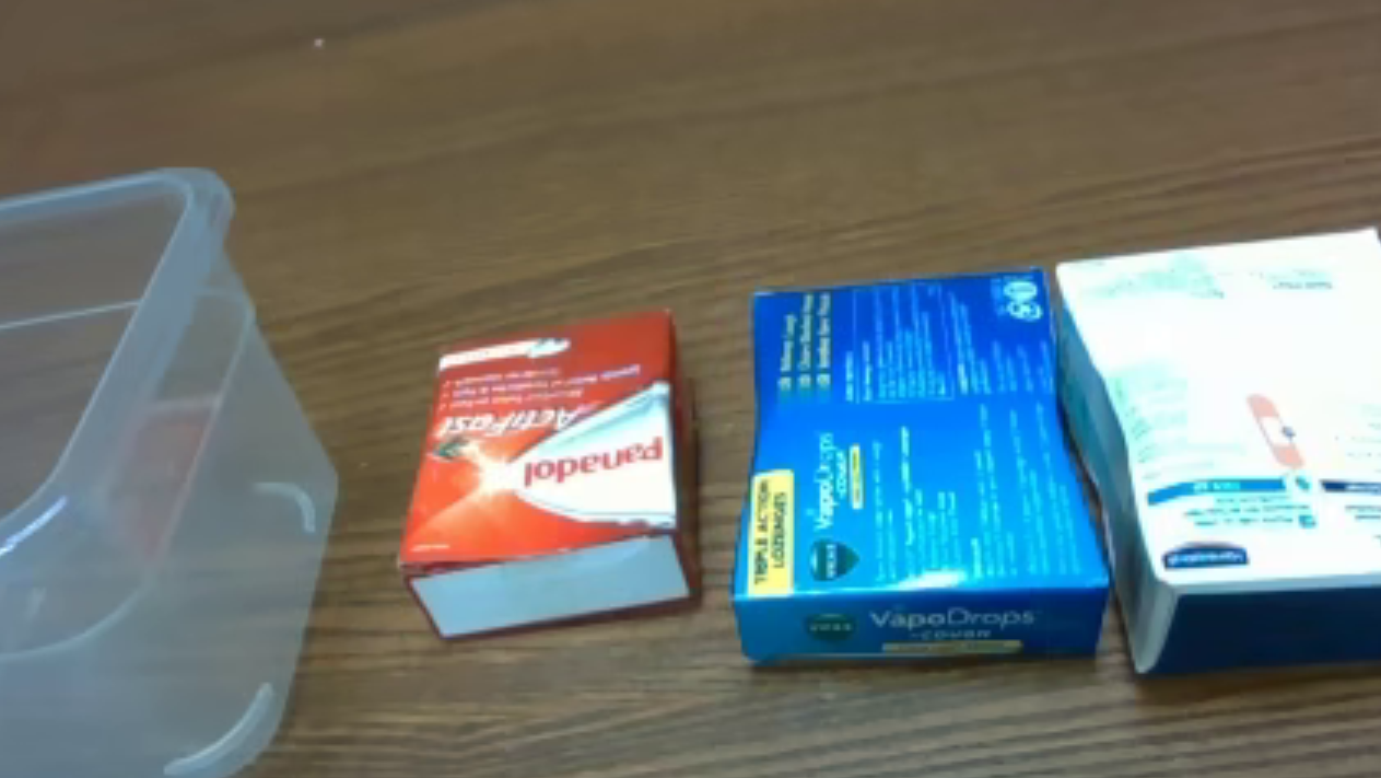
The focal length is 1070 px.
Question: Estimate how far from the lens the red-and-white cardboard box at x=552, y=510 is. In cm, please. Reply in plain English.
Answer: Seen from the camera, the red-and-white cardboard box at x=552, y=510 lies at a depth of 26.7 cm.

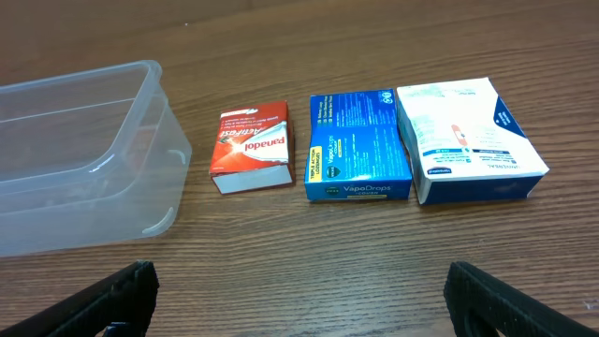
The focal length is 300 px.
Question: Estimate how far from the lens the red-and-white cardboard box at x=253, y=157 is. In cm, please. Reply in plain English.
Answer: Seen from the camera, the red-and-white cardboard box at x=253, y=157 lies at a depth of 26.7 cm.

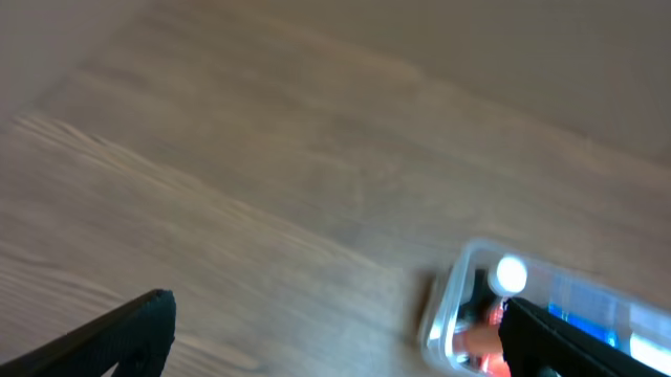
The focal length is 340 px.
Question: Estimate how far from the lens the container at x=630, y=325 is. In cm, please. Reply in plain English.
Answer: Seen from the camera, the container at x=630, y=325 lies at a depth of 37.1 cm.

